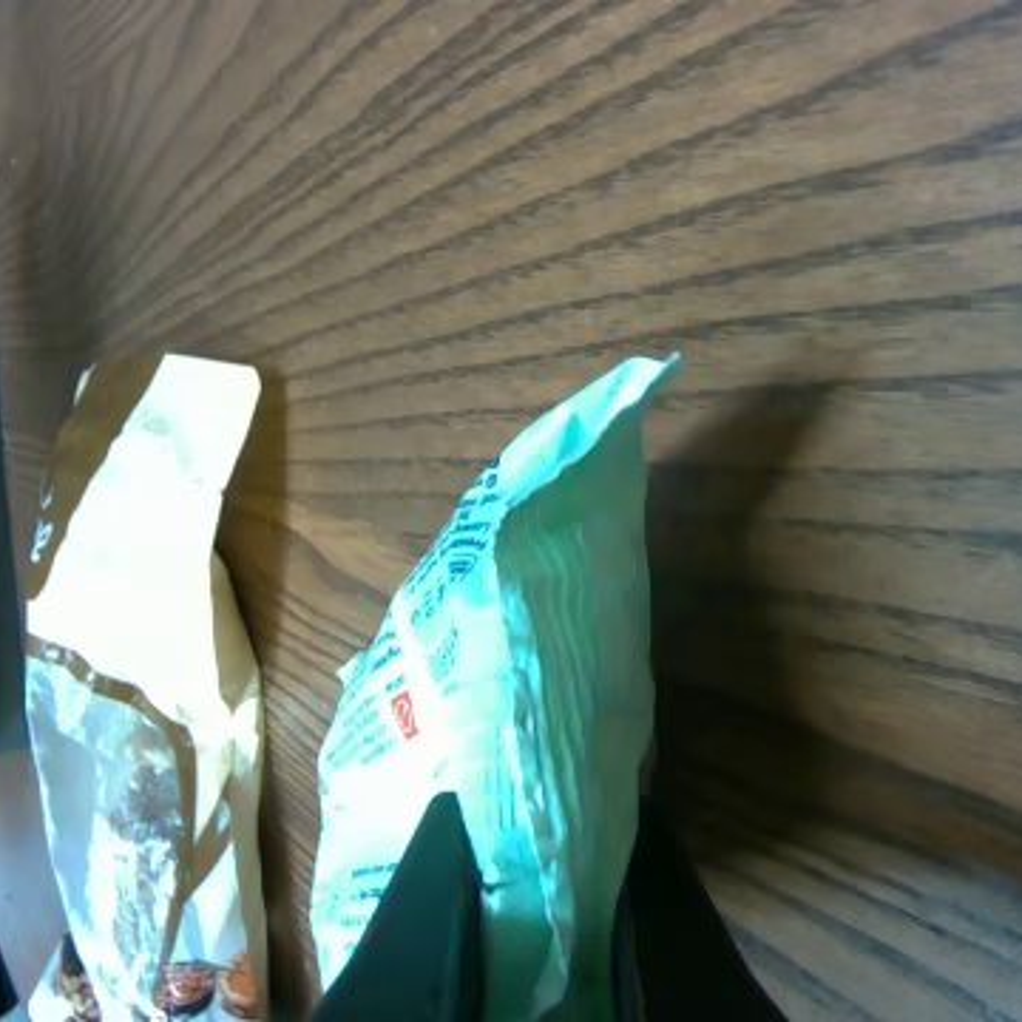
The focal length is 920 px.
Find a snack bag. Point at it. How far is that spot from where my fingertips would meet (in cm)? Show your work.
Where the fingertips would meet: pixel (575, 845), depth ≈ 9.5 cm
Snack bag: pixel (140, 665), depth ≈ 21.9 cm
Forward = object depth - fingertip depth = 21.9 - 9.5 = 12.4 cm
Right of the fingertips ≈ -10.4 cm
Down from the fingertips ≈ 0.3 cm
Distance = sqrt(forward^2 + right^2 + down^2) = sqrt(12.4^2 + (-10.4)^2 + 0.3^2) = 16.2 cm
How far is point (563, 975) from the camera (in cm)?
7.3
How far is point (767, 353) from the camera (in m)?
0.105
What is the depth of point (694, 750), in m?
0.119
